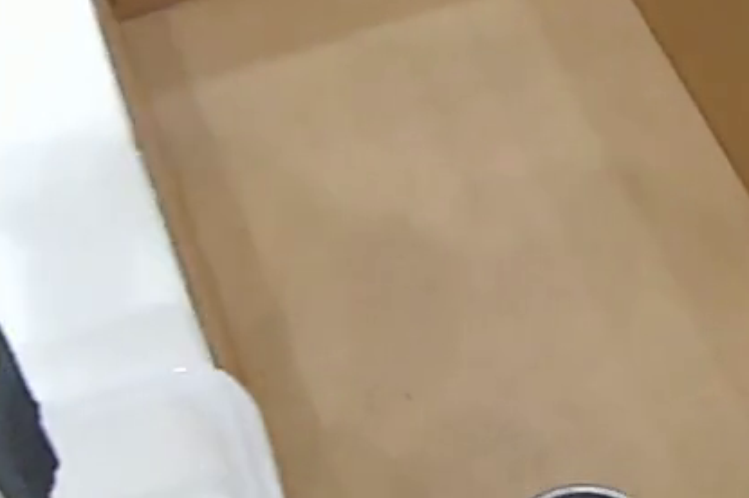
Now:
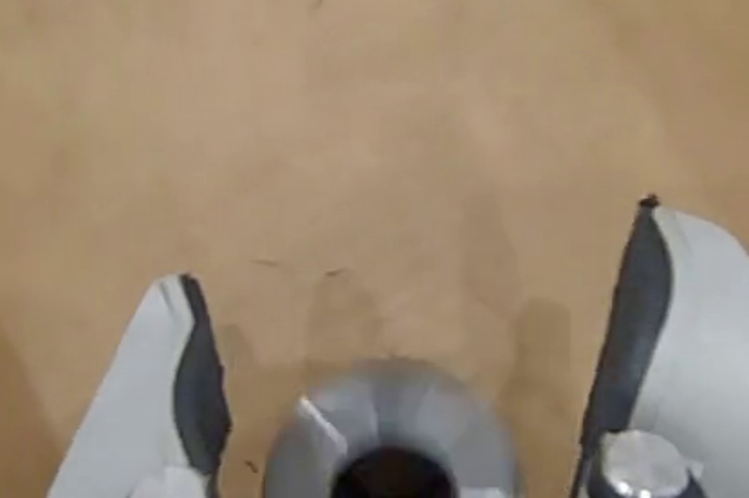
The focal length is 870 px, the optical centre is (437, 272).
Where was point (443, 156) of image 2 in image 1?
[535, 242]
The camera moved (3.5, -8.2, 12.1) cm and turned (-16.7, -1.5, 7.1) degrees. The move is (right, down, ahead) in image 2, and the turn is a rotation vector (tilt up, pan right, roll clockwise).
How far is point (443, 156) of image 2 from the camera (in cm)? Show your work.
Match in image 1: (535, 242)
Lens distortion: small
Without the rotation = (535, 242) rotated by (16.7, 1.5, -7.1) degrees = (543, -36)
Shift in y = -36 − 156 = -192 px
Pixels from centre = -36 − 272 = -308 px
Depth = (focal length × move down − pixels from centre × move ahead) / shift = (870 × (-8.2) − (-308) × 12.1) / (-192) = (-7134 − (-3726.8)) / (-192) = -3407.2 / (-192) = 17.7 cm
